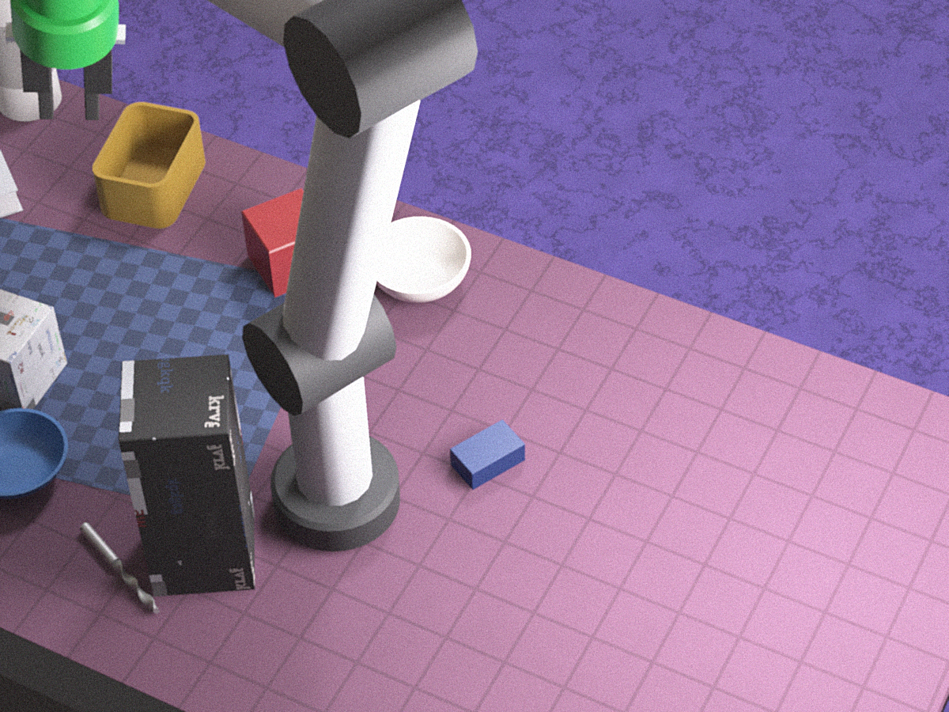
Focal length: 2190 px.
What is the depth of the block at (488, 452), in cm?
173.4
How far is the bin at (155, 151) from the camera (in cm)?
201.8
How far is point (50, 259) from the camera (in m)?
1.925
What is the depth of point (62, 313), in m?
1.883
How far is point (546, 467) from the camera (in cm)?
176.5
